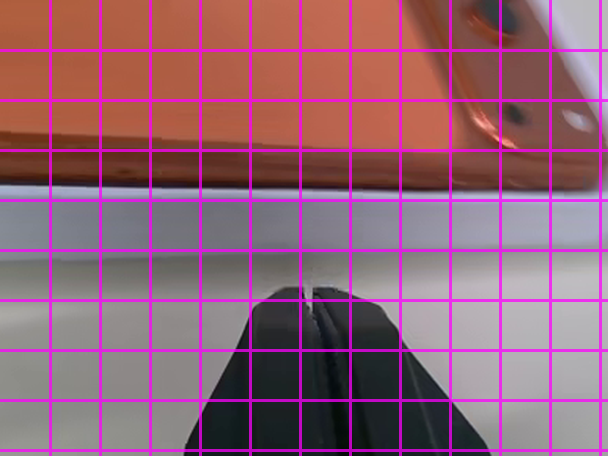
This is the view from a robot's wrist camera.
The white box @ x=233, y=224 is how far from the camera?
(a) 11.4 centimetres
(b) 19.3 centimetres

(a)

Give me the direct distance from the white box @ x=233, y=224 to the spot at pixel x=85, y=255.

2.7 centimetres

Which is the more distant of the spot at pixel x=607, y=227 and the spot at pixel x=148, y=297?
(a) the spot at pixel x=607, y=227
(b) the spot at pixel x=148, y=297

(a)

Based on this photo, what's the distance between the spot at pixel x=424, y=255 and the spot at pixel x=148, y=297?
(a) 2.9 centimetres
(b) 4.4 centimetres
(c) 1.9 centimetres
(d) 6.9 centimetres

(d)

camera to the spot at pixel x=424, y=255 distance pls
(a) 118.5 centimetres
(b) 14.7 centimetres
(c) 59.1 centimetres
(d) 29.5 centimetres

(b)

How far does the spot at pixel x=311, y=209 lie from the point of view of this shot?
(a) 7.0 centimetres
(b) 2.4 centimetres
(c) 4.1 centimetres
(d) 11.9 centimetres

(d)

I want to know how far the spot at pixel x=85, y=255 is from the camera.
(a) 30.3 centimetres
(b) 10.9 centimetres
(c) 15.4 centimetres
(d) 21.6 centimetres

(b)

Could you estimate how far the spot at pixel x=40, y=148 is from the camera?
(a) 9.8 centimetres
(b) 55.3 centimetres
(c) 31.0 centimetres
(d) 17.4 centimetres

(a)

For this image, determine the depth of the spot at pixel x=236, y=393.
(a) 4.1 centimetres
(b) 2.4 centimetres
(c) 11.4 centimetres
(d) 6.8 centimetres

(d)

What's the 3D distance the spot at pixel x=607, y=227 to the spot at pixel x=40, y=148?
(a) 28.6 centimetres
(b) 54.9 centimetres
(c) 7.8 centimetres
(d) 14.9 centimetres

(d)

